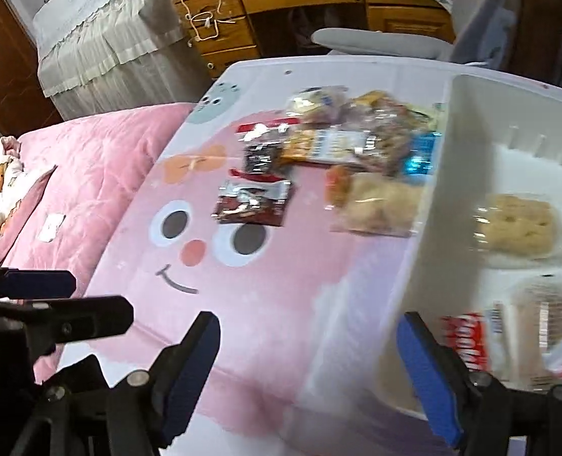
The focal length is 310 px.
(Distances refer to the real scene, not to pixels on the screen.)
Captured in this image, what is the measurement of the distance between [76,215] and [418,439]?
34.46 inches

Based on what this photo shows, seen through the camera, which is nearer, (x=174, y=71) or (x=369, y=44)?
(x=369, y=44)

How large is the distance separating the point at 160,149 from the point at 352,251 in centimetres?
61.6

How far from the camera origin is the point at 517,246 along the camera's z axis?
217 millimetres

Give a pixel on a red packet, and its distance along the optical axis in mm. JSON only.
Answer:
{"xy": [471, 344], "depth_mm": 196}

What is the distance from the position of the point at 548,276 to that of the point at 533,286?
0.029m

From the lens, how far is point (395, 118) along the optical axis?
313mm

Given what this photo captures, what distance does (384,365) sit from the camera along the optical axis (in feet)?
0.520

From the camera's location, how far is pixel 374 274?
0.891 feet

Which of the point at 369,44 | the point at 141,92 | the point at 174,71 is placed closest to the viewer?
the point at 369,44

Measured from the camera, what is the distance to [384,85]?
0.408 meters

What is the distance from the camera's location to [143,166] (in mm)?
709

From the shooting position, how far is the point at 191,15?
1114 millimetres

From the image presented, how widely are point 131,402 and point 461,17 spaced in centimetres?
85.2

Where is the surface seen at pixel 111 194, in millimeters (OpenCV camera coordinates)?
(-430, -86, 697)

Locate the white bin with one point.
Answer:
[414,275]

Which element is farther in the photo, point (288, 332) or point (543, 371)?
point (288, 332)

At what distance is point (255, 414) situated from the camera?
0.237 metres

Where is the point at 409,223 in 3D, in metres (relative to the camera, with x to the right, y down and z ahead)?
(0.117, -0.004, 0.264)
